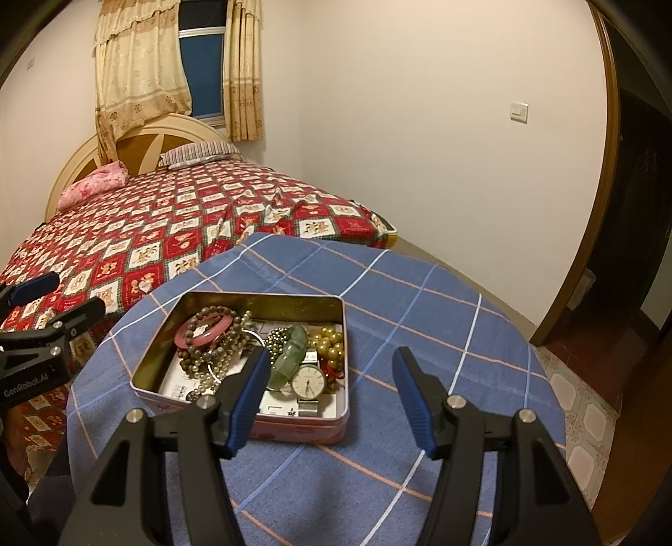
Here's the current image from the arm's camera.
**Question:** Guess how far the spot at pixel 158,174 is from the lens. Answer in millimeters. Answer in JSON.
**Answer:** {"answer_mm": 1498}

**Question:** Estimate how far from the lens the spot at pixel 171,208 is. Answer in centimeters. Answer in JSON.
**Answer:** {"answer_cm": 73.3}

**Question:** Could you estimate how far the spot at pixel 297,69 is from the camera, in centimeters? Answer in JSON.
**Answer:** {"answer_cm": 183.8}

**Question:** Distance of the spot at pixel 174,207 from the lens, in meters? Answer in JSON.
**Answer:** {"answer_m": 0.741}

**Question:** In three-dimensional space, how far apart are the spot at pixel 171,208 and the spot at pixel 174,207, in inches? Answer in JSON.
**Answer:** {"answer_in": 0.5}

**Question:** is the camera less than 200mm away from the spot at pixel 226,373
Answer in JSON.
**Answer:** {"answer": false}

